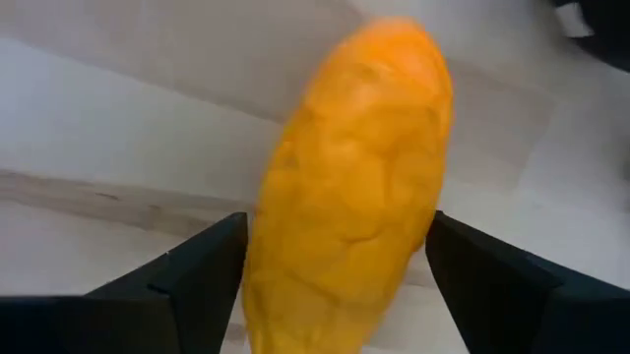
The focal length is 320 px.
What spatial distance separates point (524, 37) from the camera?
0.438 ft

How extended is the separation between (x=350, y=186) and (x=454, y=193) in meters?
0.08

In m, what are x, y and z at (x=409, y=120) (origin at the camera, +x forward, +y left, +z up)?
(0.090, -0.026, 0.016)

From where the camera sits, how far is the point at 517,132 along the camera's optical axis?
14.2 cm

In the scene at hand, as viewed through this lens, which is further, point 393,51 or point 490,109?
point 490,109

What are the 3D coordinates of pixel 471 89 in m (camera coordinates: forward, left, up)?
(0.135, -0.066, 0.037)

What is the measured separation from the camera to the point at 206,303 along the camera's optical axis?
2.85 inches

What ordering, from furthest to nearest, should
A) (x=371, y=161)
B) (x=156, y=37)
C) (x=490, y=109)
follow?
(x=490, y=109) > (x=156, y=37) > (x=371, y=161)

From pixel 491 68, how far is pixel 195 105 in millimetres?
122

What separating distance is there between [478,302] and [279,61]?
0.10 metres

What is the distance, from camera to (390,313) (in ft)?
0.51

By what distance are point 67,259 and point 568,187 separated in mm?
226

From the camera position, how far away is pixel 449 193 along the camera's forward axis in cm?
14.5

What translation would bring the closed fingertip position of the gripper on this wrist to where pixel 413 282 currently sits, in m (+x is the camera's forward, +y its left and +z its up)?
(0.044, -0.037, -0.032)

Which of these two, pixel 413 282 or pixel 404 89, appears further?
pixel 413 282

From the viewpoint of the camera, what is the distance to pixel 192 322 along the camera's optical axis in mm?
66

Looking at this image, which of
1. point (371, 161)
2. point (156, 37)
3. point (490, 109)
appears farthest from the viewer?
point (490, 109)

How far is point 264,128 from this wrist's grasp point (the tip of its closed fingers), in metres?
0.05

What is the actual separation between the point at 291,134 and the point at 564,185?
0.457ft

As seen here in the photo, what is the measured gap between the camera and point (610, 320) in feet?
0.16

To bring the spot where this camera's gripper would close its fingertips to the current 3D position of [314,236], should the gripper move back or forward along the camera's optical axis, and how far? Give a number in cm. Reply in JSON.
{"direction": "back", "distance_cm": 2.1}

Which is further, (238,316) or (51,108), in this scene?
(238,316)

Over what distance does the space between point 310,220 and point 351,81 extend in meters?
0.04

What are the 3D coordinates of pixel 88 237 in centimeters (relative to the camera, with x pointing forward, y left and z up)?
(13.0, 9.2, -2.4)

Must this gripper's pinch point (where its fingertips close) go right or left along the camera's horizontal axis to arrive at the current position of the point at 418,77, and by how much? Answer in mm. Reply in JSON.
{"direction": "right", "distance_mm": 19}

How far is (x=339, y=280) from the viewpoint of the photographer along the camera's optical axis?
0.296 feet

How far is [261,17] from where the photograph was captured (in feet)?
0.39
